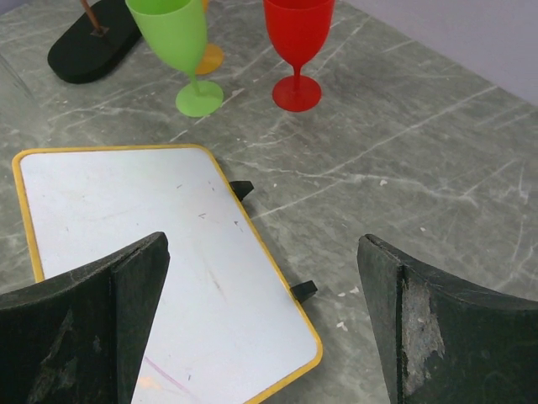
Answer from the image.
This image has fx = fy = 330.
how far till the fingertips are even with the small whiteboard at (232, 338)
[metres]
0.007 metres
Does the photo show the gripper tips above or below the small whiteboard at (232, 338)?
above
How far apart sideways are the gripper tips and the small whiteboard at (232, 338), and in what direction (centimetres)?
3.4 centimetres left
